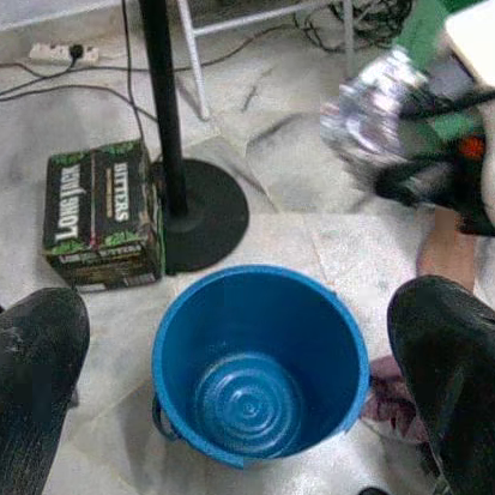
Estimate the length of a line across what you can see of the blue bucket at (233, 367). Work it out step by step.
Physical size ~ 27.0 cm
Endpoints: (152, 367), (367, 367)
Apparent size = 367 - 152 = 215 px
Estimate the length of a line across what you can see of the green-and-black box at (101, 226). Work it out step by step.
Physical size ~ 25.4 cm
Endpoints: (90, 150), (110, 288)
Apparent size = sqrt((110 - 90)**2 + (288 - 150)**2) = 139 px
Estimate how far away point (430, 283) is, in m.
0.10
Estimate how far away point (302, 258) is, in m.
0.95
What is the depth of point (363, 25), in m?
1.29
